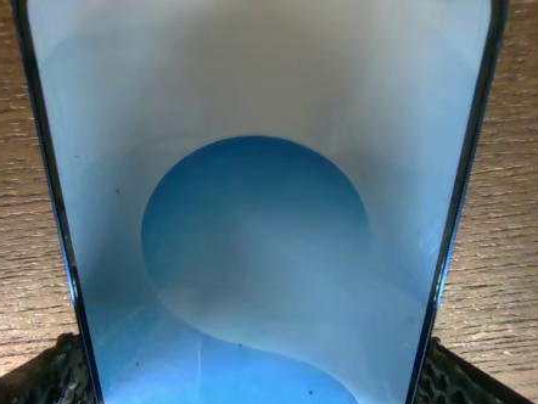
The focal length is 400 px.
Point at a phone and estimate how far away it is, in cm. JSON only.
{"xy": [259, 123], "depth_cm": 6.6}
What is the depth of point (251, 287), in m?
0.077
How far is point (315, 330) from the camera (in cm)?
8.1
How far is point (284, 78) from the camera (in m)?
0.063
